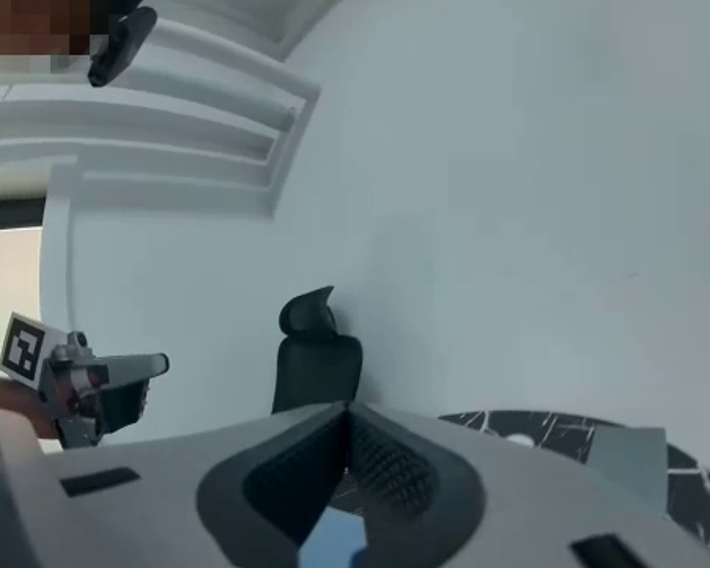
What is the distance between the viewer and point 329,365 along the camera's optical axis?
2.384 feet

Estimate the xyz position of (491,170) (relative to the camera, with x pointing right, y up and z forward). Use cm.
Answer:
(36.3, 29.9, 54.4)

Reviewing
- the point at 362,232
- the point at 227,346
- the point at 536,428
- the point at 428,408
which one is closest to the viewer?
the point at 536,428

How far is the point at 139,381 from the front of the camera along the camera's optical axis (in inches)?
7.95

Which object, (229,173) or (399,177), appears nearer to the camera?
(399,177)

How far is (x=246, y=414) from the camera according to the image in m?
0.938

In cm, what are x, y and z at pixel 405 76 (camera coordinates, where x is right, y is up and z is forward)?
(17.8, 71.8, 65.7)

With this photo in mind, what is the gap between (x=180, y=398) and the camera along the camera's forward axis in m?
0.763

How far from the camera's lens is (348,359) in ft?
2.203

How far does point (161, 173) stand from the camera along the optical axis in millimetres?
845

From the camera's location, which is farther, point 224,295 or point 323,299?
point 224,295

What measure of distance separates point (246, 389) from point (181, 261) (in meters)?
0.634

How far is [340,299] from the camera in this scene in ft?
3.060

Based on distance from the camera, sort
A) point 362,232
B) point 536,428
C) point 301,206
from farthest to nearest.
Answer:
point 301,206 > point 362,232 > point 536,428

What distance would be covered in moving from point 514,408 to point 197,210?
1.419 m

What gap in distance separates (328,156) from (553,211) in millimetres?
832

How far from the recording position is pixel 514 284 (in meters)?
0.538

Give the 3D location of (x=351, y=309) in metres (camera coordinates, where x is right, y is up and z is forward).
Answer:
(-0.012, -0.096, 0.898)

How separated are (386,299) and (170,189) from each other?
1.066 m

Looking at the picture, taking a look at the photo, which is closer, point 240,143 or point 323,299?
point 323,299

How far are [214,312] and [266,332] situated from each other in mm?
266

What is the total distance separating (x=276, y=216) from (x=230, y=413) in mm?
990

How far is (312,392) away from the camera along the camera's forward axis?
74.8 cm
